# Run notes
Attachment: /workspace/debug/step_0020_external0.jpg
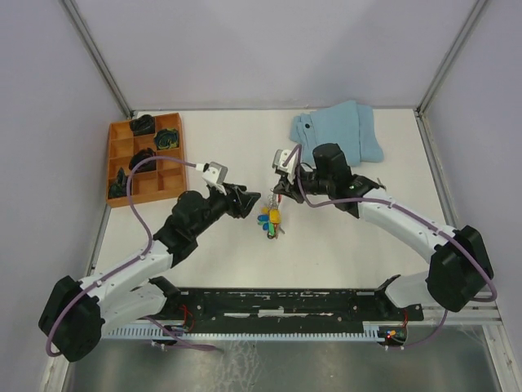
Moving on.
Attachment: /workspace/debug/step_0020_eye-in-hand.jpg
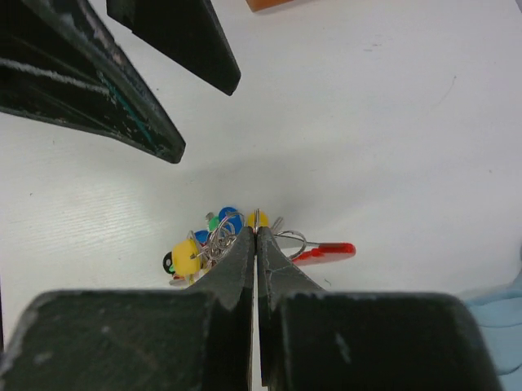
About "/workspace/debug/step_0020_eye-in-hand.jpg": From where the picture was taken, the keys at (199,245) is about 29 centimetres away.
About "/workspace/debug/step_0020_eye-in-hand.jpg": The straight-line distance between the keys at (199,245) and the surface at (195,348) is 27 centimetres.
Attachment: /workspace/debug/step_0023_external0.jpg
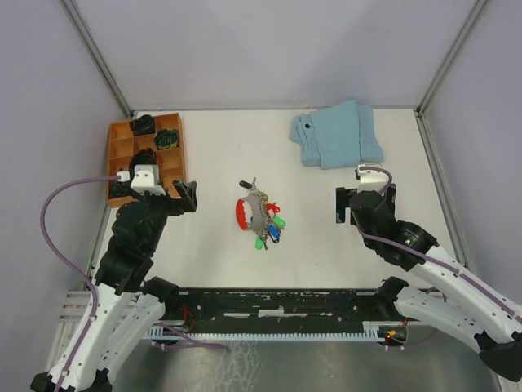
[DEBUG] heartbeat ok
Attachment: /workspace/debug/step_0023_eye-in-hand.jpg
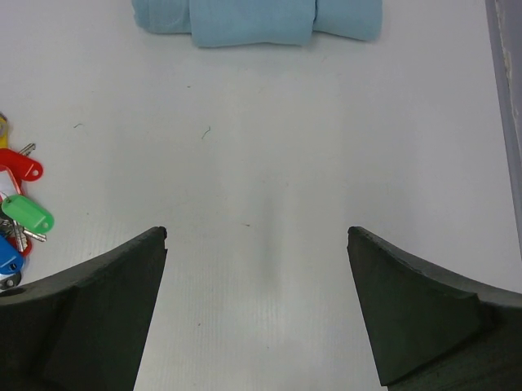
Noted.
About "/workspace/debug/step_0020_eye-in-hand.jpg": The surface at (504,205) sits 37 centimetres from the camera.
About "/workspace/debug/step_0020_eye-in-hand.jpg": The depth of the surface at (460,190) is 37 centimetres.
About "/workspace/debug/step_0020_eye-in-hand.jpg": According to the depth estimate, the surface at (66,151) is 33 centimetres from the camera.
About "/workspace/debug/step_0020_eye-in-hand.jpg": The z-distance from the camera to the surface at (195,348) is 3 centimetres.
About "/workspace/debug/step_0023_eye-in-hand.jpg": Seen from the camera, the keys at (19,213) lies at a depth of 30 centimetres.
